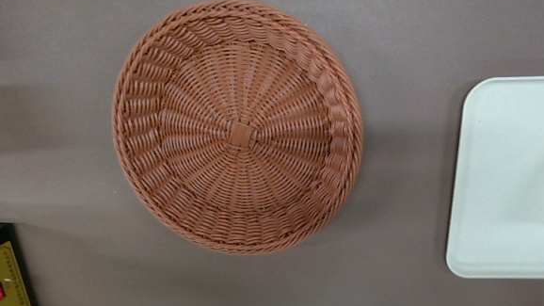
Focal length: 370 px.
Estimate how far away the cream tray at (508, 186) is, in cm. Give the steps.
Real size ≈ 27.1 cm
Opposite edges: (524, 77), (524, 278)
Size in the image = 278 - 77 = 201 px
Depth = focal length · real size / size in the image = 370 · 27.1 / 201 = 49.9 cm
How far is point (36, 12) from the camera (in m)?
0.439
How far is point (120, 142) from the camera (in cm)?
43.0
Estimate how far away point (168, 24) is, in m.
0.380
